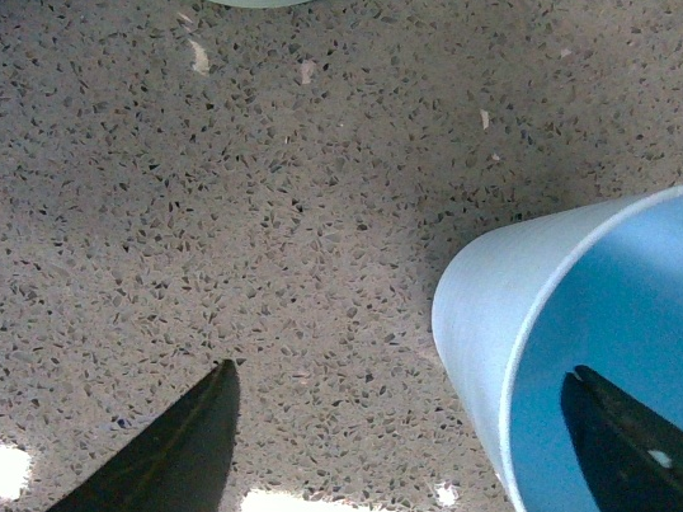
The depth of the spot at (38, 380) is 0.157 metres.
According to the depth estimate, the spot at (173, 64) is 0.155 metres from the camera.
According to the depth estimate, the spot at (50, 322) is 0.156 metres from the camera.
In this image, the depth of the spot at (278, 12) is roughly 0.157 metres.
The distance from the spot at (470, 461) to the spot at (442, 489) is 0.014 metres.
